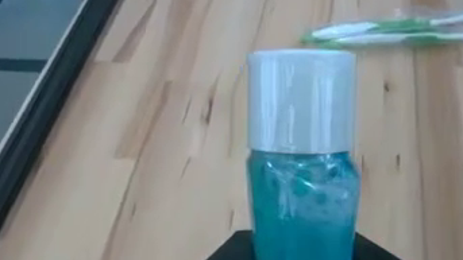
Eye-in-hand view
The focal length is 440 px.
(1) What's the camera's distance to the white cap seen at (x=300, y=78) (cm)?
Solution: Looks like 8 cm.
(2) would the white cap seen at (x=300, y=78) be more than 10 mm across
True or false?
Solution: True.
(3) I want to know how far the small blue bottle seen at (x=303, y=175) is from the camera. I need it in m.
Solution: Estimated at 0.08 m.
